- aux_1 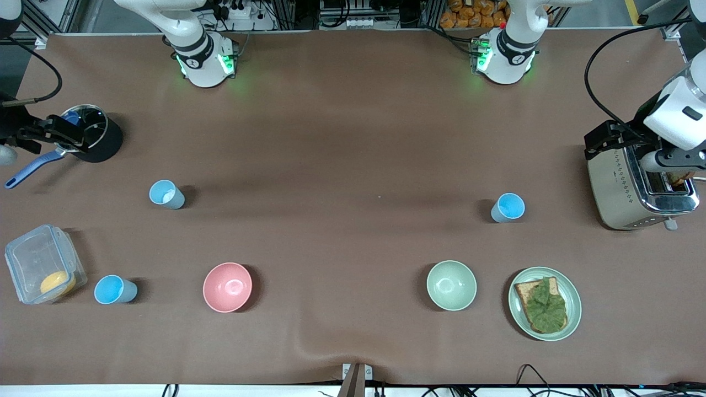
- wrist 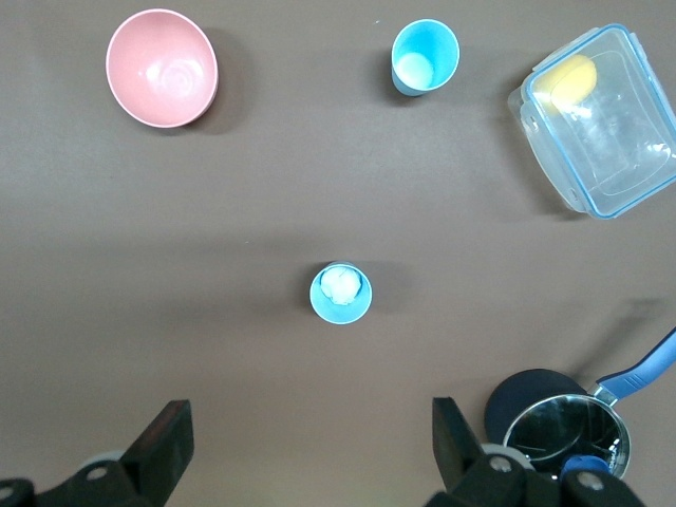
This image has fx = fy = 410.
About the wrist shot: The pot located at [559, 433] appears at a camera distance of 56.0 centimeters.
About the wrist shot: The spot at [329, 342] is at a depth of 60.4 centimeters.
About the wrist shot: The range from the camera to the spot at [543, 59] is 53.0 centimeters.
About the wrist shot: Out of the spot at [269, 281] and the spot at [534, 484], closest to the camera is the spot at [534, 484].
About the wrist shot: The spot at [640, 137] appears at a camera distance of 49.0 centimeters.
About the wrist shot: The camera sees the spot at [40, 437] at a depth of 63.8 centimeters.
